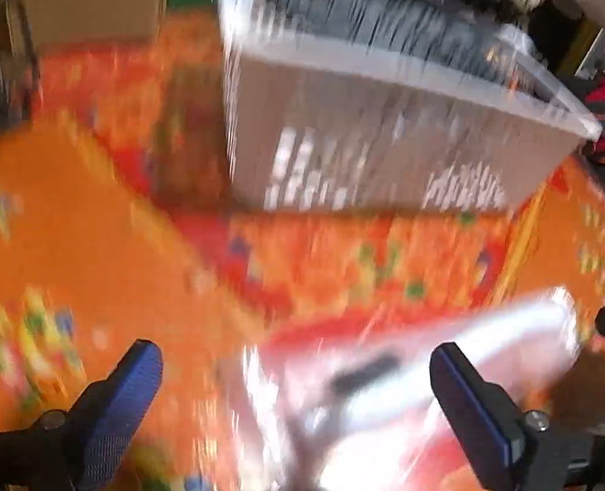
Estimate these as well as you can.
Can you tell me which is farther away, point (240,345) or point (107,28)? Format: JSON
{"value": "point (107,28)"}
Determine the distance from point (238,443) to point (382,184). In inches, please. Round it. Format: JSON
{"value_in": 7}
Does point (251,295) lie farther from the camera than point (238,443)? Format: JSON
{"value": true}
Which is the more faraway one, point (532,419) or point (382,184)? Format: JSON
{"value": "point (382,184)"}
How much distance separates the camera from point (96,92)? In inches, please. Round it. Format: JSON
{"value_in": 12}
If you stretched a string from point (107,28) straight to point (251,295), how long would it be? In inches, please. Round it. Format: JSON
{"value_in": 15}
